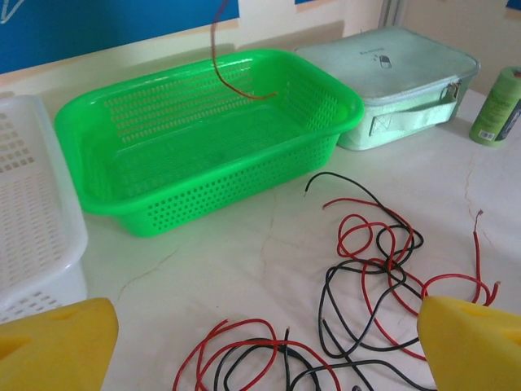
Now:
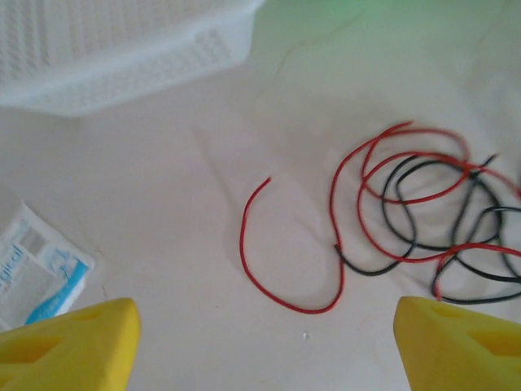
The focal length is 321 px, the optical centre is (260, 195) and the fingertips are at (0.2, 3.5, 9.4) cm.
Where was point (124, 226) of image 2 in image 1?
out of view
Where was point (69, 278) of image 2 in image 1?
out of view
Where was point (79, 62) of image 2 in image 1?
out of view
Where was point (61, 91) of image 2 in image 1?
out of view
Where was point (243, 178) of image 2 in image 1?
out of view
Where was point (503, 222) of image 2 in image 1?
[319, 383]
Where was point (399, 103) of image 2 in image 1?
[216, 307]
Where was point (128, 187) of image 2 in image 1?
out of view
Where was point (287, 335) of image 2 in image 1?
out of view
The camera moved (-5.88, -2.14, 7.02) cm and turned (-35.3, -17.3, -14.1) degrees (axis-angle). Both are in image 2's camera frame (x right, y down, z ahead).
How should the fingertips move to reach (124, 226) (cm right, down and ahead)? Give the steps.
Match in image 1: out of view, so can't triangulate
Estimated depth ≈ 29.1 cm
Right of the camera ≈ -12.5 cm
Down from the camera ≈ 2.8 cm
From the fingertips = (right, down, depth) - fingertips = (-12.5, 2.8, 29.1) - (0.2, 3.5, 9.4) = (-12.7, -0.7, 19.7) cm
Would closing now pinch that exact spot? no
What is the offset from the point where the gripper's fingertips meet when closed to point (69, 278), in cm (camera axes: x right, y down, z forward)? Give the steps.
Match in image 1: out of view, so can't triangulate
Estimated depth ≈ 28.4 cm
Right of the camera ≈ -17.1 cm
Down from the camera ≈ 7.4 cm
From the fingertips = (right, down, depth) - fingertips = (-17.1, 7.4, 28.4) - (0.2, 3.5, 9.4) = (-17.3, 3.9, 19.0) cm
Would closing now pinch that exact spot? no
